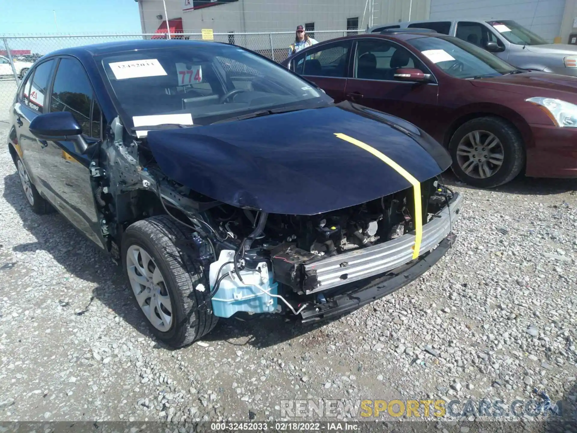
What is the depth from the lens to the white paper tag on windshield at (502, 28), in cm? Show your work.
Edges: (492, 26), (510, 31)
Actual size across the view ~ 36.6 cm
Apparent size = sqrt((510 - 492)**2 + (31 - 26)**2) = 19 px
Focal length ~ 430 px
Depth = focal length * actual size / apparent size = 430 * 36.6 / 19 = 828.3 cm
